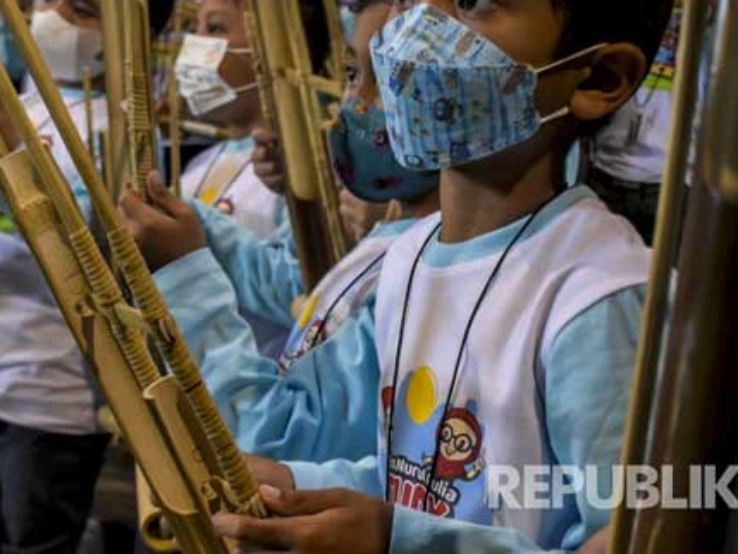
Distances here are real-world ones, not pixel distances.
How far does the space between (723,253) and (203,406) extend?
1.58 feet

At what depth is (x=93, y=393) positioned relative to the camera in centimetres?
258

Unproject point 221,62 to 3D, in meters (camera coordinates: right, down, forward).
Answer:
(-0.27, -0.39, 2.63)

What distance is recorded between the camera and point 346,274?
56.0 inches

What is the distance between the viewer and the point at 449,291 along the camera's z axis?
112cm

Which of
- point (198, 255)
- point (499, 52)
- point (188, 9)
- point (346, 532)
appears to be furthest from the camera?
point (188, 9)

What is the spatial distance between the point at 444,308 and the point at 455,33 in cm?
21

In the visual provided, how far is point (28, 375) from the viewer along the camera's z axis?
2517 mm

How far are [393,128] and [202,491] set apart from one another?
1.07ft

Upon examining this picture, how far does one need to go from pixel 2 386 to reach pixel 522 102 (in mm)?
1662

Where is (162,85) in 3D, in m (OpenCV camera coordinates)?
(-0.46, -0.43, 3.17)

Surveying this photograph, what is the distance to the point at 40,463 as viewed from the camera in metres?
2.51

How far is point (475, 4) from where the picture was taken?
1.06 meters

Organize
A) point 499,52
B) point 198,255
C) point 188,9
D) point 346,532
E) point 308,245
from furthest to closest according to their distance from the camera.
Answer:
1. point 188,9
2. point 308,245
3. point 198,255
4. point 499,52
5. point 346,532

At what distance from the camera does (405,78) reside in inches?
41.8

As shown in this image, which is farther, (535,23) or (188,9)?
(188,9)

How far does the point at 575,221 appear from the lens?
1.09m

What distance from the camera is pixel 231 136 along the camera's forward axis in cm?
273

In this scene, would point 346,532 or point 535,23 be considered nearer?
point 346,532

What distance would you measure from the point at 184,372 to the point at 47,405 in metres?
1.63

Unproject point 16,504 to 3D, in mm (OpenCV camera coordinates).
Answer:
(-618, 400, 2506)

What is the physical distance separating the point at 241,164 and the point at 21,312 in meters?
0.48

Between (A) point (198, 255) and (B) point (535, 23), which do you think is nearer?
(B) point (535, 23)
